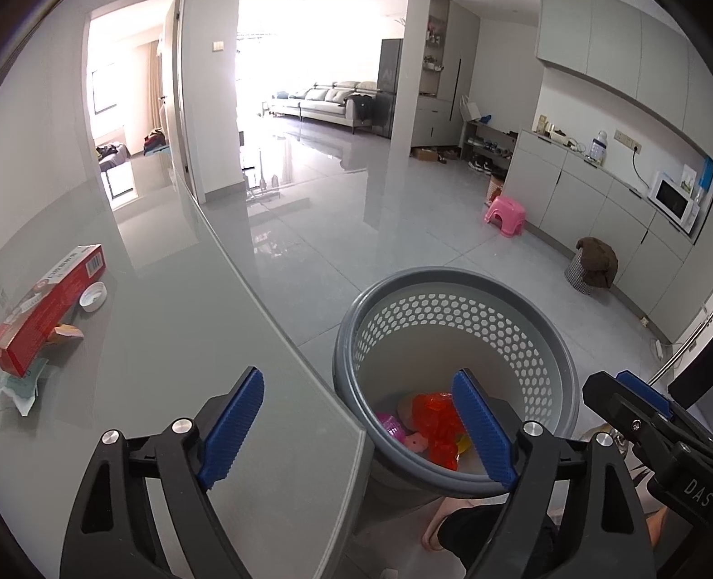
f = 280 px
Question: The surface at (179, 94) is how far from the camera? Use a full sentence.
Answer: The distance between the camera and the surface at (179, 94) comes out to 1.43 m.

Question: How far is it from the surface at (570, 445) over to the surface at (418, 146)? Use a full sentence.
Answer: A straight line from the surface at (570, 445) to the surface at (418, 146) would be 3.76 m long.

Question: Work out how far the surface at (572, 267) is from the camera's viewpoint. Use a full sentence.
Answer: The surface at (572, 267) has a depth from the camera of 1.54 m.

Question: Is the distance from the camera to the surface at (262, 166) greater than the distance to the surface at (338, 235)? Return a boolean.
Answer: true

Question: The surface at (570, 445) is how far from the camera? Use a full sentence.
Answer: The distance between the camera and the surface at (570, 445) comes out to 0.06 m.

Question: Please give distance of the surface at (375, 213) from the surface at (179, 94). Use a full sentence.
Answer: The direct distance between the surface at (375, 213) and the surface at (179, 94) works out to 1.88 m.

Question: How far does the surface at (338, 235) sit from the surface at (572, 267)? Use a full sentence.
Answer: The real-world distance between the surface at (572, 267) and the surface at (338, 235) is approximately 1.67 m.

